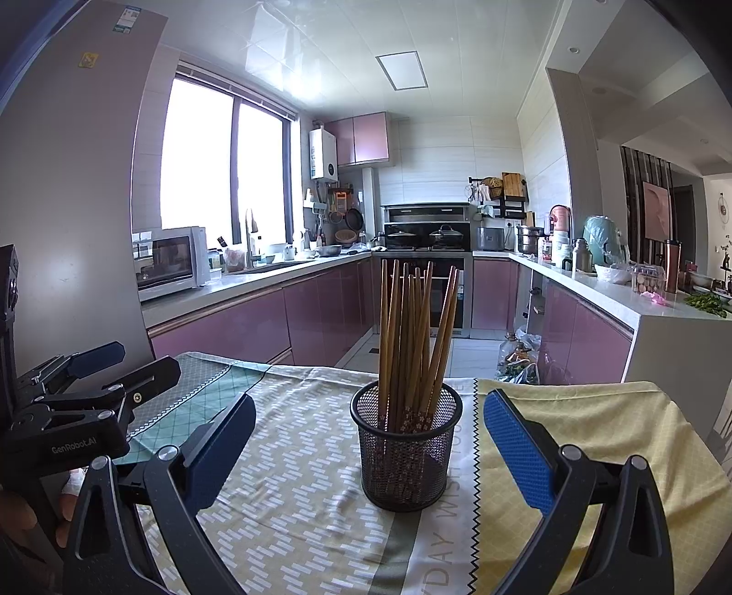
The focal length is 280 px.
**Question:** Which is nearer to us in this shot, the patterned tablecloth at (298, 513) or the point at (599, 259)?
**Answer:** the patterned tablecloth at (298, 513)

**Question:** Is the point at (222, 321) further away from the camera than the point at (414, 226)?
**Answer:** no

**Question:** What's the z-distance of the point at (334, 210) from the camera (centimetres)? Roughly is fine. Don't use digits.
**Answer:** two hundred eighty-three centimetres

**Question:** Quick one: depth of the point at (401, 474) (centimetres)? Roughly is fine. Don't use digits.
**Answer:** nineteen centimetres

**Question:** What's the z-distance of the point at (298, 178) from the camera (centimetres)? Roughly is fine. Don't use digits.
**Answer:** two hundred thirty-three centimetres

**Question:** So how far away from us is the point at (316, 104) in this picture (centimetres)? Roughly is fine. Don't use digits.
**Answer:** two hundred nine centimetres

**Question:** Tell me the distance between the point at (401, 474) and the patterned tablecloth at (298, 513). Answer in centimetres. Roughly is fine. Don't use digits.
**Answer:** eleven centimetres

